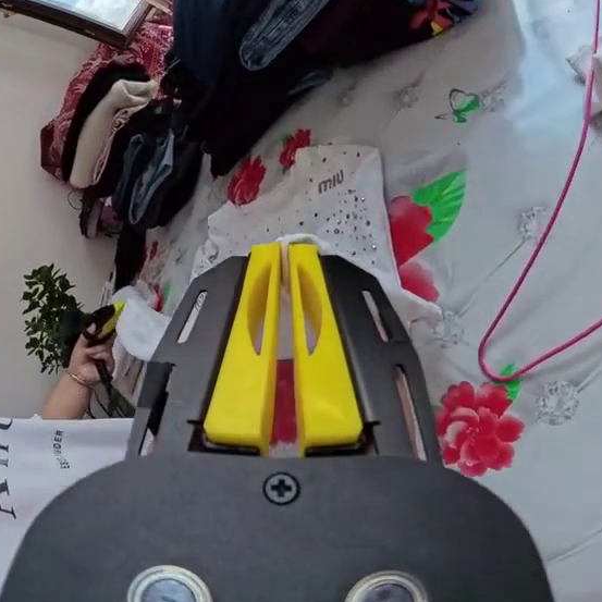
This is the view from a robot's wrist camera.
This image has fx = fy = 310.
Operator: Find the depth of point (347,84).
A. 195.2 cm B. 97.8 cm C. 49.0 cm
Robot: C. 49.0 cm
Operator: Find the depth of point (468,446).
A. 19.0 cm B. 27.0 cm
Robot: B. 27.0 cm
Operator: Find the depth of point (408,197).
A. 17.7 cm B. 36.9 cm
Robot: B. 36.9 cm
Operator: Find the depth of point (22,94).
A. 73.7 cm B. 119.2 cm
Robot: B. 119.2 cm
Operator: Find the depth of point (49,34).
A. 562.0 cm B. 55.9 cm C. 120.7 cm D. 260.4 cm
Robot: C. 120.7 cm
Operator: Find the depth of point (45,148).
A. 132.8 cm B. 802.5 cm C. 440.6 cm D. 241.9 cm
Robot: A. 132.8 cm
